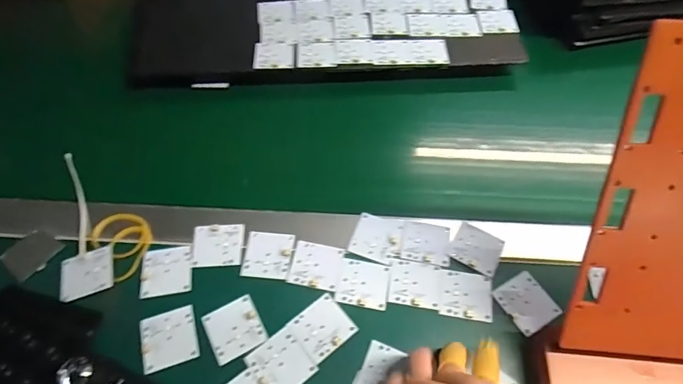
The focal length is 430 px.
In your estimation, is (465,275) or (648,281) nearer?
(648,281)

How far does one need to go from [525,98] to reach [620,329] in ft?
1.092

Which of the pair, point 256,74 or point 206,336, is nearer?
point 206,336

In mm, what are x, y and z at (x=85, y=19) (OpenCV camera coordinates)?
(-393, -265, 657)

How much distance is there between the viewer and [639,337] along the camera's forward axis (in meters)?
0.318

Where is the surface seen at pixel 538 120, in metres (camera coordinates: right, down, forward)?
(0.252, -0.092, 0.549)

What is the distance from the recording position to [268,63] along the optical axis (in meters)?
0.522

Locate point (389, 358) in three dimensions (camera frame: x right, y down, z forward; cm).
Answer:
(4.1, 14.2, 36.5)

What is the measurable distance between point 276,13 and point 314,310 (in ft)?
1.288

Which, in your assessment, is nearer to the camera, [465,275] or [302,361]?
[302,361]

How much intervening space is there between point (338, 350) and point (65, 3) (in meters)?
0.638

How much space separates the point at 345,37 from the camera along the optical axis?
54.9cm

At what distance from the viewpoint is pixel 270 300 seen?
0.393 metres

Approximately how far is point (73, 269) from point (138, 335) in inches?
3.75

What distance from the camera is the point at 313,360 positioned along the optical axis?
0.364 m

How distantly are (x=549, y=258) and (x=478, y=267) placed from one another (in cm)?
6.5

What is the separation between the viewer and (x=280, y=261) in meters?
0.413

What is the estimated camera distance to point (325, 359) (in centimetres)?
36.5

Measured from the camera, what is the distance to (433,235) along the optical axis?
427mm

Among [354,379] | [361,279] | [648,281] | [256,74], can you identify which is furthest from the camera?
[256,74]

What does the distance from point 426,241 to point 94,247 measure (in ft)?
1.064

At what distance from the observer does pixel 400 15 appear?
1.872ft

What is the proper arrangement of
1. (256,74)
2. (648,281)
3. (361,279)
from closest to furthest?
(648,281) → (361,279) → (256,74)
